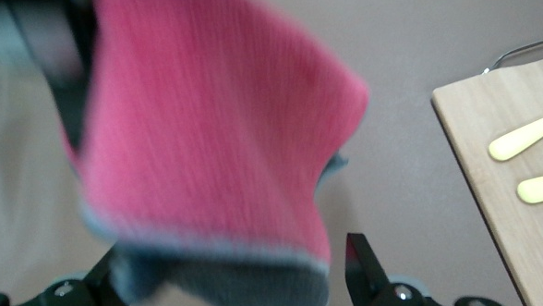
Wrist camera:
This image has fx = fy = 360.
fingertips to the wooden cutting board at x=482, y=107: 331 mm
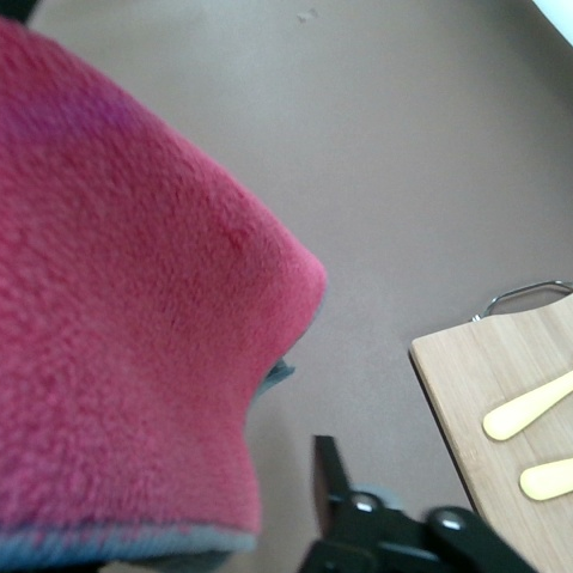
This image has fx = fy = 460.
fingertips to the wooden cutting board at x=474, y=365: 289 mm
